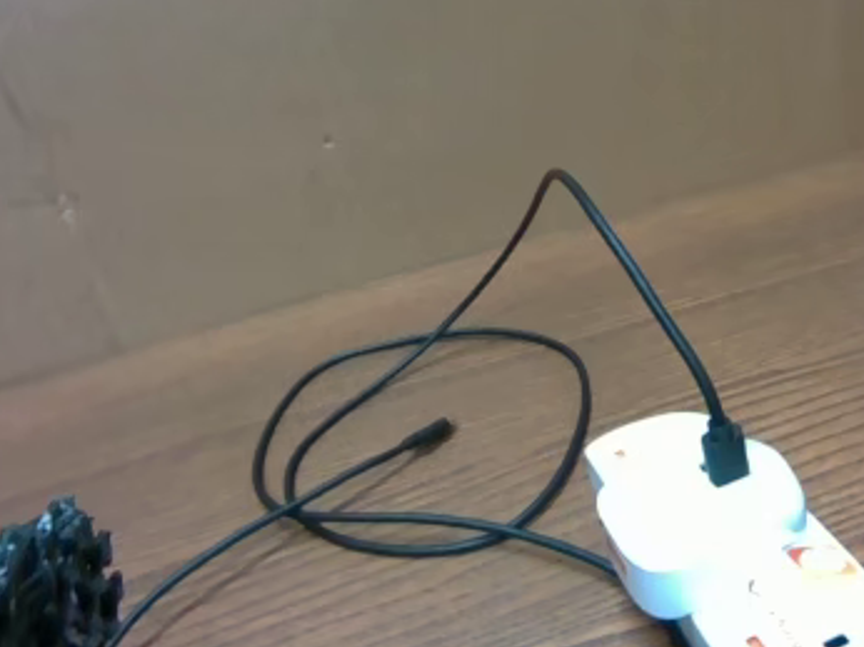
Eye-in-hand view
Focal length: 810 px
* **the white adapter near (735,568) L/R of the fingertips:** right
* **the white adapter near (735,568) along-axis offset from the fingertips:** 13 centimeters
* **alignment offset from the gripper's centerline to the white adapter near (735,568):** right 7 centimeters, down 13 centimeters
